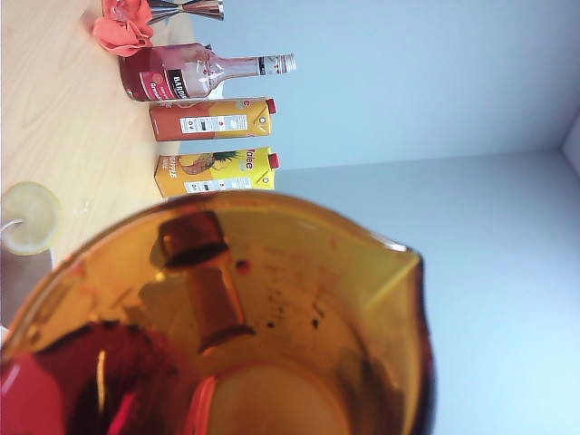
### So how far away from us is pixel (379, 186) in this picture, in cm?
249.8cm from the camera.

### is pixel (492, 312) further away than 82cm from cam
yes

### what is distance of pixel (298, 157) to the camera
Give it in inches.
Approximately 99.1in.

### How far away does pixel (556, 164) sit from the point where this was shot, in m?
It's about 2.466m away.

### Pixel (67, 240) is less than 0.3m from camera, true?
no

